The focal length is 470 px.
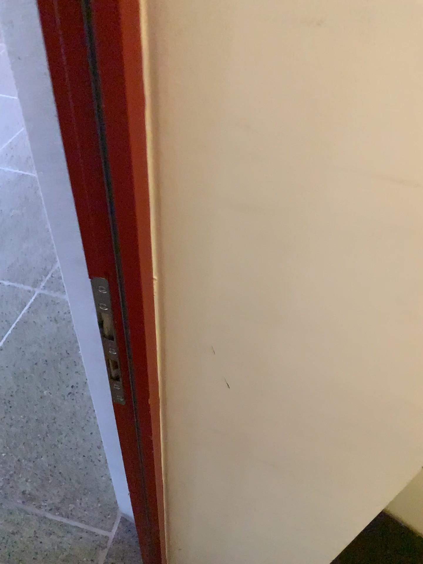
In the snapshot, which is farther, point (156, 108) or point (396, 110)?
point (156, 108)

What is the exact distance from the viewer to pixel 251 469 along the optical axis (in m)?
0.66

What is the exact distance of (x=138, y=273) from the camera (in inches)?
15.3

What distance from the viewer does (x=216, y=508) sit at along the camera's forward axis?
812mm

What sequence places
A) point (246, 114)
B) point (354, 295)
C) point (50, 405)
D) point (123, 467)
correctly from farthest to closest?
1. point (50, 405)
2. point (123, 467)
3. point (354, 295)
4. point (246, 114)

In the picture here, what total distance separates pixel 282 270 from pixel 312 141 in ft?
0.38

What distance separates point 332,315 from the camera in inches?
15.5

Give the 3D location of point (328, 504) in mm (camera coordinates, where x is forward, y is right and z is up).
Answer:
(668, 167, -324)

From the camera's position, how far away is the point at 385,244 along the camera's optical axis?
33cm

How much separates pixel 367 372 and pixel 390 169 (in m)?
0.21

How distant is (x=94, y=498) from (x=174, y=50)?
1.32 m

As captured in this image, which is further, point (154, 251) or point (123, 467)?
point (123, 467)

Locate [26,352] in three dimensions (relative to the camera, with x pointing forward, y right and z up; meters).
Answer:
(1.64, -0.64, -0.27)

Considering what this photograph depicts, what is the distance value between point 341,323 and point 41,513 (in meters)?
1.22

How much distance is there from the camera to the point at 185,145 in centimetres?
32

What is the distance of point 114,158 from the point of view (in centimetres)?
31

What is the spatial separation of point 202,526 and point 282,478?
1.11ft

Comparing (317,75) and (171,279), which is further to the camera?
(171,279)

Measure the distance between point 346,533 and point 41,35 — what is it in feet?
2.50

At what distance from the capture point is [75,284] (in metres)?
0.64

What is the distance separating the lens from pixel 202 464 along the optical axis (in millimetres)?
696

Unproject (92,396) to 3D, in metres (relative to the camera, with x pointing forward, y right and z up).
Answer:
(0.86, -0.22, -0.22)

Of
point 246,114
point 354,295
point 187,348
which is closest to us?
point 246,114
